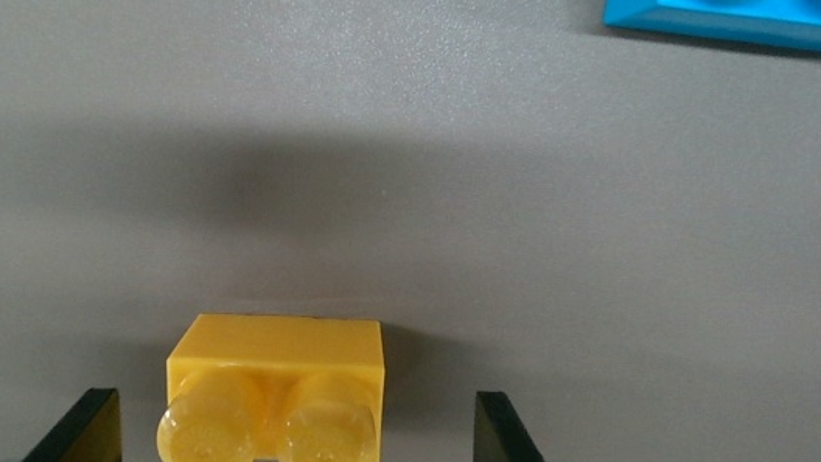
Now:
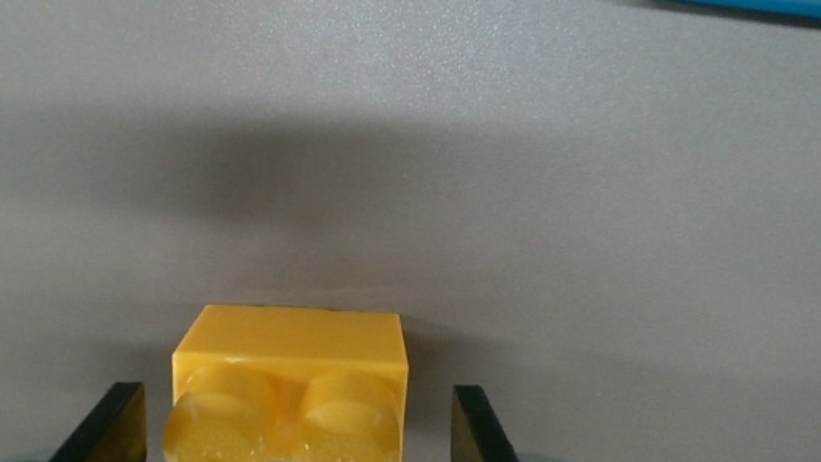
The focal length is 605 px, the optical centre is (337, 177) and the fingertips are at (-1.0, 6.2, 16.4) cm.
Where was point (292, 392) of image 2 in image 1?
[277, 393]
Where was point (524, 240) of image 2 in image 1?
[497, 251]
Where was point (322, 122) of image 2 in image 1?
[306, 142]
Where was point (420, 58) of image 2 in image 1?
[396, 83]
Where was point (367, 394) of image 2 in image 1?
[347, 395]
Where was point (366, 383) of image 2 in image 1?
[346, 385]
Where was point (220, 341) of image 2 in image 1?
[211, 347]
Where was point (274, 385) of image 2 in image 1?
[261, 387]
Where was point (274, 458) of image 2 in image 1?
[260, 454]
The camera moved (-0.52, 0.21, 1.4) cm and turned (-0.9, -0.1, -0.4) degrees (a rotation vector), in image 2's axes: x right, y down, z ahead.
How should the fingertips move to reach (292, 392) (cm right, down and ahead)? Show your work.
Match in image 1: (277, 393)
Lens distortion: small
Corrected for the turn = (277, 393) rotated by (0.9, 0.1, 0.4) degrees = (277, 382)
Shift in x = 277 − 292 = -15 px
Pixels from centre = 277 − 337 = -60 px
Depth = (focal length × move right − pixels from centre × move ahead) / shift = (605 × (-0.52) − (-60) × 1.4) / (-15) = (-314.6 − (-84)) / (-15) = -230.6 / (-15) = 15.4 cm
Right of the camera = (x − centre x) × depth / focal length = (292 − 337) × 15.4 / 605 = -1.1 cm
Down from the camera = (y − centre y) × depth / focal length = (392 − 177) × 15.4 / 605 = 5.5 cm
Offset = (right, down, depth) − fingertips = (-1.1, 5.5, 15.4) − (-1.0, 6.2, 16.4) = (-0.1, -0.7, -1.0) cm
Between the fingers? yes
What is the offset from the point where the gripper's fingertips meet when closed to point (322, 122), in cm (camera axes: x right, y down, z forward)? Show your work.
Match in image 1: (306, 142)
Lens distortion: small
Corrected for the turn = (306, 142) rotated by (0.9, 0.1, 0.4) degrees = (307, 132)
Shift in x = 307 − 322 = -15 px
Pixels from centre = 307 − 337 = -30 px
Depth = (focal length × move right − pixels from centre × move ahead) / shift = (605 × (-0.52) − (-30) × 1.4) / (-15) = (-314.6 − (-42)) / (-15) = -272.6 / (-15) = 18.2 cm
Right of the camera = (x − centre x) × depth / focal length = (322 − 337) × 18.2 / 605 = -0.5 cm
Down from the camera = (y − centre y) × depth / focal length = (122 − 177) × 18.2 / 605 = -1.7 cm
Offset = (right, down, depth) − fingertips = (-0.5, -1.7, 18.2) − (-1.0, 6.2, 16.4) = (0.5, -7.9, 1.8) cm
Between the fingers? no
